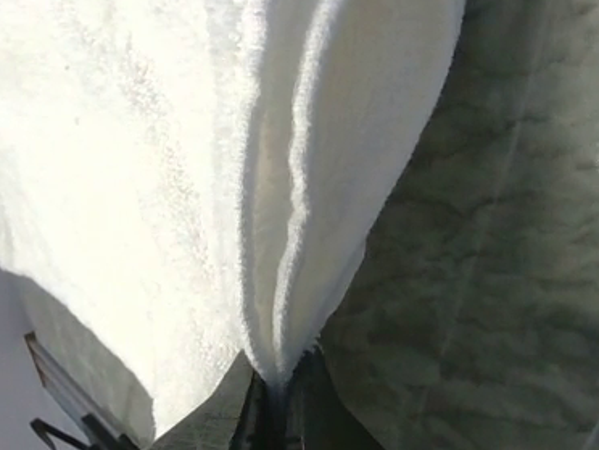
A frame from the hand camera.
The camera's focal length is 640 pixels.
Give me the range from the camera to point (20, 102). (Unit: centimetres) Close to 26.3 centimetres.
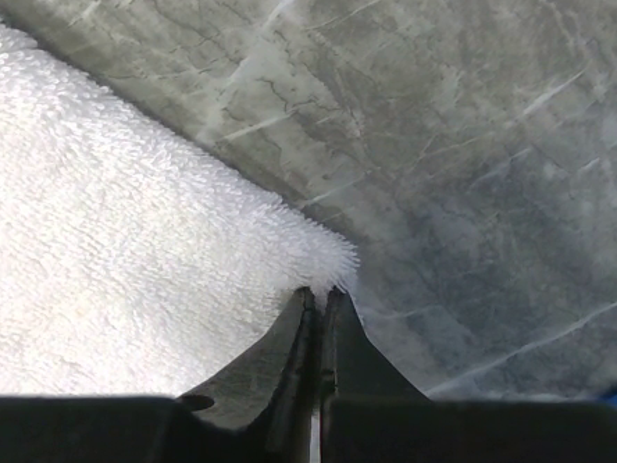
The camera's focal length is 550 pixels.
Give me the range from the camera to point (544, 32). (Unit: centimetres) Close to 12.6 centimetres.
